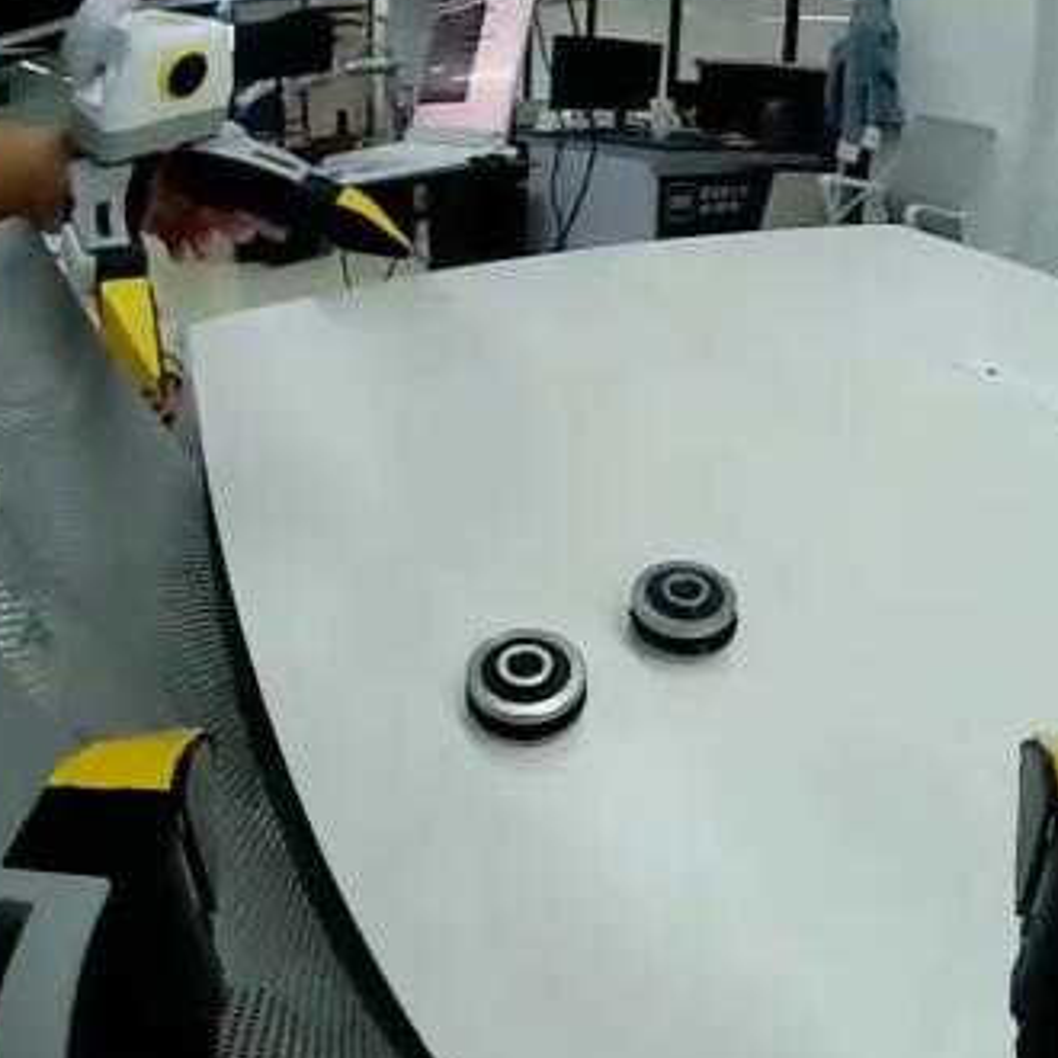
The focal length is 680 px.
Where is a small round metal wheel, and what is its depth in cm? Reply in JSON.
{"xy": [527, 681], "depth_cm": 22.4}
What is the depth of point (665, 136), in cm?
209.1
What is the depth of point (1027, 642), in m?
0.26
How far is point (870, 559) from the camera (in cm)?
31.7
